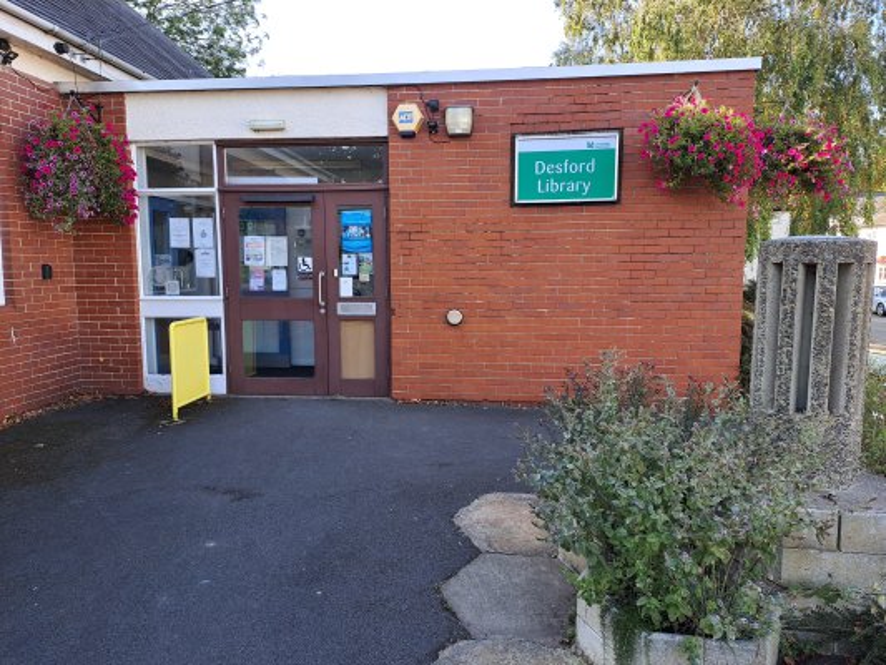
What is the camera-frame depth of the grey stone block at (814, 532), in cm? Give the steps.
Edge pixels: (783, 543), (838, 543)
True size parallel to the image plane ~ 23.2 cm
Size in the image = 838 - 783 = 55 px
Focal length ~ 640 px
Depth = focal length * true size / size in the image = 640 * 23.2 / 55 = 270.0 cm
